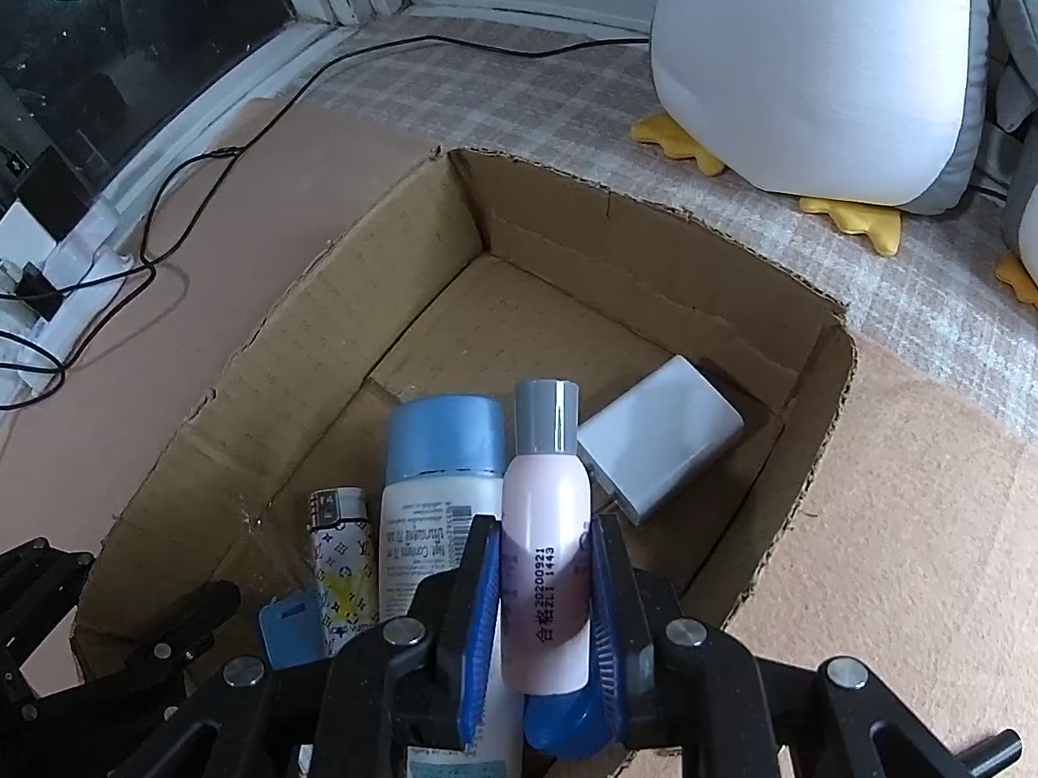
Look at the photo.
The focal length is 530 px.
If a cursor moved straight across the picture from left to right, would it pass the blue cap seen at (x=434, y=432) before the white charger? Yes.
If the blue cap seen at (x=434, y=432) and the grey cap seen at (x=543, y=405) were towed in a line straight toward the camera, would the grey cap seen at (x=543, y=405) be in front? Yes.
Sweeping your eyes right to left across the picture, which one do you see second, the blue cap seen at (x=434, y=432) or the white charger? The blue cap.
